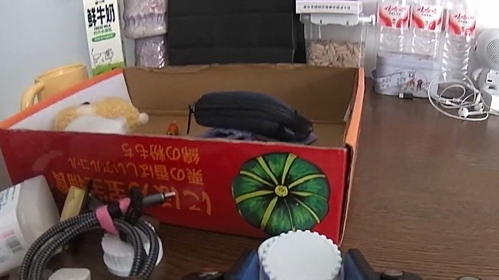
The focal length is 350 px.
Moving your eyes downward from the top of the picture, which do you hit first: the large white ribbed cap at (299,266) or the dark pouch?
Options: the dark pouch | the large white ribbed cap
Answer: the dark pouch
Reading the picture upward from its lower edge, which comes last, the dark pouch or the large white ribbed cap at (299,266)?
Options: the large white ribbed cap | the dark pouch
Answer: the dark pouch
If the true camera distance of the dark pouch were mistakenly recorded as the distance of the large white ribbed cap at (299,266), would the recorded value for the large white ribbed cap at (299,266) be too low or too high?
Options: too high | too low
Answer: too high
